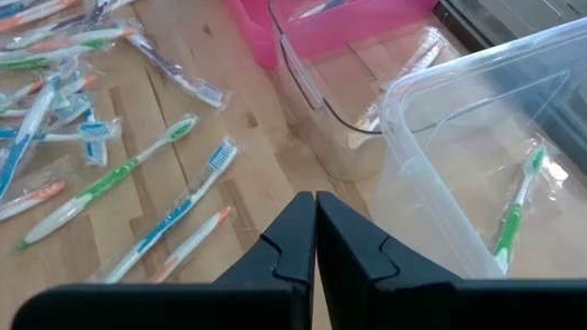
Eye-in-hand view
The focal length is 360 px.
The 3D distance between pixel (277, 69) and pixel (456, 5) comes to 234 millimetres.
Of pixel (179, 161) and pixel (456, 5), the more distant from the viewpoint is pixel (456, 5).
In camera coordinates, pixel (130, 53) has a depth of 404 millimetres.
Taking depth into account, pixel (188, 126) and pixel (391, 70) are 234 millimetres apart.
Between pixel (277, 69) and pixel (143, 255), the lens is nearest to pixel (143, 255).
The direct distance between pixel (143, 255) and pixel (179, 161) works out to 91 millimetres.
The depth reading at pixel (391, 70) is 411 millimetres.
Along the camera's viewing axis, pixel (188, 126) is 360 millimetres out.
